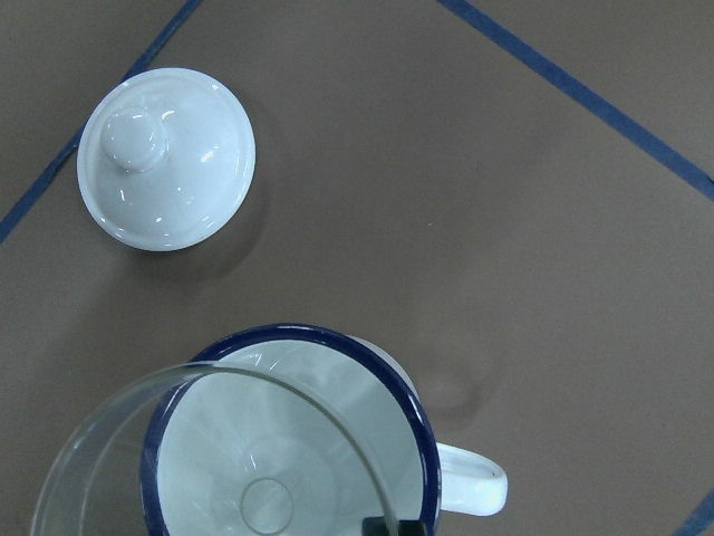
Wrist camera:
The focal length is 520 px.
At what distance from the camera does the spot at pixel (365, 369) appear? Use inches. No need to be exact.
I'd say 8 inches.

Distance of the spot at pixel (515, 116) from the lens? Use inches. No need to be exact.
It's roughly 11 inches from the lens.

How far into the scene is the spot at pixel (286, 143), counting from the camera? Use inches. No need to be exact.
The depth is 12 inches.

What's the z-distance of the spot at pixel (254, 107) from the camera? Use inches. No need to be exact.
Maybe 12 inches.

How far is the spot at pixel (32, 56) from me, looking through this camera? Use inches. No need to be exact.
13 inches, roughly.

